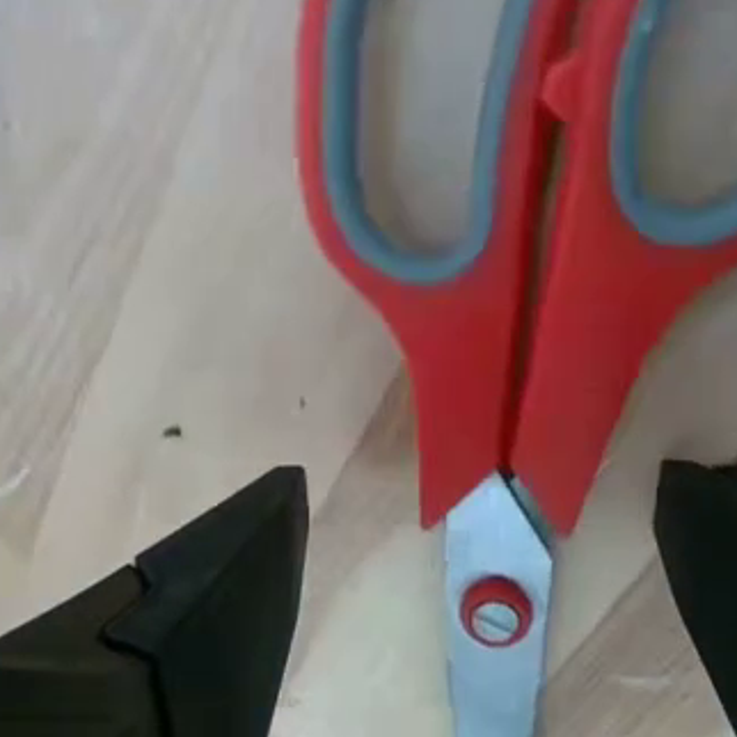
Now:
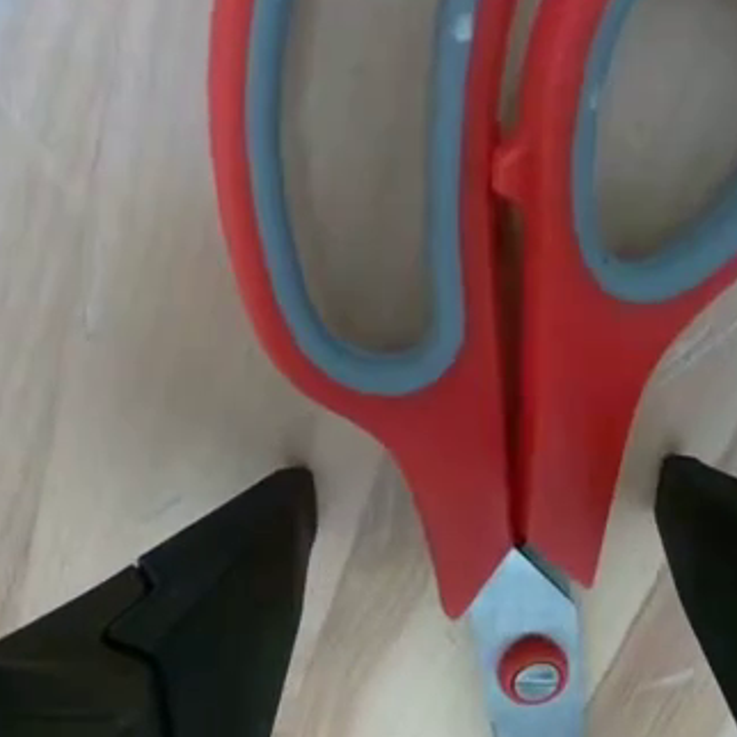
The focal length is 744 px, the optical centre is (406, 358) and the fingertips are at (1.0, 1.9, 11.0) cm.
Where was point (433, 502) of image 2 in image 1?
[431, 404]
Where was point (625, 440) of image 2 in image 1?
[630, 390]
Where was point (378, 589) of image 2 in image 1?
[373, 490]
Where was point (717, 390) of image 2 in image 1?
out of view
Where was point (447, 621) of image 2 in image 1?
[422, 531]
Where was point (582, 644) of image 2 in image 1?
[553, 599]
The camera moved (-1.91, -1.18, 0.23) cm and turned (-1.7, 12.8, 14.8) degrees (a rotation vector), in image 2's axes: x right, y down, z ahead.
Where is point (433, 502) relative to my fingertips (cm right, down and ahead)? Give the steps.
Match in image 1: (431, 404)
Lens distortion: small
Corrected for the turn = (431, 404) rotated by (1.7, -12.8, -14.8) degrees = (273, 396)
Parallax in x = 273 - 433 = -160 px
Pixels from centre = 273 - 406 = -133 px
Depth = (focal length * move right - pixels from centre * move ahead) / parallax = (744 * (-1.91) - (-133) * 0.23) / (-160) = (-1421.04 - (-30.59)) / (-160) = -1390.45 / (-160) = 8.7 cm
Right of the camera = (x - centre x) * depth / focal length = (433 - 406) * 8.7 / 744 = 0.3 cm
Down from the camera = (y - centre y) * depth / focal length = (502 - 358) * 8.7 / 744 = 1.7 cm
Offset = (right, down, depth) - fingertips = (0.3, 1.7, 8.7) - (1.0, 1.9, 11.0) = (-0.7, -0.2, -2.3) cm
Between the fingers? yes
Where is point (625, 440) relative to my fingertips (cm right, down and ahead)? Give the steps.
Match in image 1: (630, 390)
Lens distortion: small
Corrected for the turn = (630, 390) rotated by (1.7, -12.8, -14.8) degrees = (457, 332)
Parallax in x = 457 - 625 = -168 px
Pixels from centre = 457 - 406 = 51 px
Depth = (focal length * move right - pixels from centre * move ahead) / parallax = (744 * (-1.91) - 51 * 0.23) / (-168) = (-1421.04 - 11.73) / (-168) = -1432.77 / (-168) = 8.5 cm
Right of the camera = (x - centre x) * depth / focal length = (625 - 406) * 8.5 / 744 = 2.5 cm
Down from the camera = (y - centre y) * depth / focal length = (440 - 358) * 8.5 / 744 = 0.9 cm
Offset = (right, down, depth) - fingertips = (2.5, 0.9, 8.5) - (1.0, 1.9, 11.0) = (1.5, -1.0, -2.5) cm
Between the fingers? maybe
